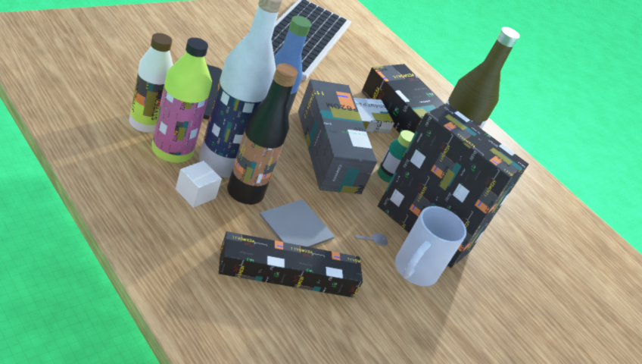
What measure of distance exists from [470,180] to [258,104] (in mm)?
331

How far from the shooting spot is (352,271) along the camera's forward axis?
99.3 cm

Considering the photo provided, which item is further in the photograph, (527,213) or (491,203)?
(527,213)

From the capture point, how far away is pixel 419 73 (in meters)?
1.563

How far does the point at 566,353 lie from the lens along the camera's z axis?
1.064 m

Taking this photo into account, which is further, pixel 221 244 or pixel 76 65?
pixel 76 65

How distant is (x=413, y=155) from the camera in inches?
42.97

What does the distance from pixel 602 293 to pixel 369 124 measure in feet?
1.645

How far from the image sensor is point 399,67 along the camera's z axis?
141.9 centimetres

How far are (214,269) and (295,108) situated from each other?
44.2 centimetres

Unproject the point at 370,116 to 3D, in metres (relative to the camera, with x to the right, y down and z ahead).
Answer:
(0.093, -0.123, 1.323)

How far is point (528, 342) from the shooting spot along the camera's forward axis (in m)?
1.054

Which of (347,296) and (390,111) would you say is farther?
(390,111)

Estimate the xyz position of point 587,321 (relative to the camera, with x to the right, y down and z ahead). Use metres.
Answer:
(0.427, 0.223, 1.132)

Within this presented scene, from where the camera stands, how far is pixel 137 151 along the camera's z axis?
1090 millimetres

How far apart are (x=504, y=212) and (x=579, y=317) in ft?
0.762

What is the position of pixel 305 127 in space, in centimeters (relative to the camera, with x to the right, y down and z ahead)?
(-2.8, -9.6, 125.4)

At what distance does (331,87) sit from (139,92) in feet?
1.133

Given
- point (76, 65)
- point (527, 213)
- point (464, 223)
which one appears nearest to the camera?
point (464, 223)

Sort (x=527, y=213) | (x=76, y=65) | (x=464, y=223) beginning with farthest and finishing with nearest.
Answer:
(x=527, y=213), (x=76, y=65), (x=464, y=223)

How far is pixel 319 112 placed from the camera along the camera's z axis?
1192mm

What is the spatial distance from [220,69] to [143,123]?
24.6 cm

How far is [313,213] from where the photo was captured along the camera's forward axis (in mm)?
1105
